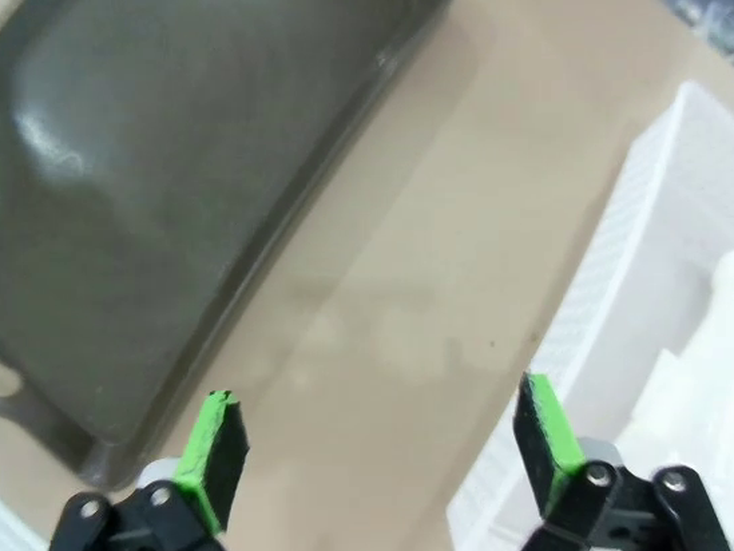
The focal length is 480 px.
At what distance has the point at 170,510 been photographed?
0.082 metres

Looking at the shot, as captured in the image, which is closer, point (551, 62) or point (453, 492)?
point (453, 492)

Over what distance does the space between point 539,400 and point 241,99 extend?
240 millimetres

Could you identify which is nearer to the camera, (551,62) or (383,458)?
(383,458)

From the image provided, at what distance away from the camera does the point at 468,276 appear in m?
0.272

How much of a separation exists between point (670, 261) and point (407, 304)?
7.25 inches

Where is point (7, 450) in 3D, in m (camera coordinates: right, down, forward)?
(-0.247, 0.118, 0.252)

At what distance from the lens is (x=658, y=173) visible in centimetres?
21.4

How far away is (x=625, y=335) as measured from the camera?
0.904 feet

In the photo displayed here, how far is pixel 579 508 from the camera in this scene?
0.256 ft

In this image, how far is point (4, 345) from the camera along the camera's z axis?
25.5cm

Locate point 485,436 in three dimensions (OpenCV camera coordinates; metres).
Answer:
(0.068, 0.091, 0.260)

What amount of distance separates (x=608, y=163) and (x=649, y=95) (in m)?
0.079

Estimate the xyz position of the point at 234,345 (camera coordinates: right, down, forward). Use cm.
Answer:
(-7.5, 4.0, 26.6)

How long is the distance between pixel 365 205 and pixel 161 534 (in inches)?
8.70

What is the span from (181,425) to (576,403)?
0.236 m

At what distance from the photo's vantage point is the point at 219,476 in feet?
0.344

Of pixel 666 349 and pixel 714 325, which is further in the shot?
pixel 666 349

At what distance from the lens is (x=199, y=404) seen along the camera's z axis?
262 mm

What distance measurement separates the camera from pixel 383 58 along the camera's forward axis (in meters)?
0.277

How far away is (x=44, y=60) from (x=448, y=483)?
39.0 cm
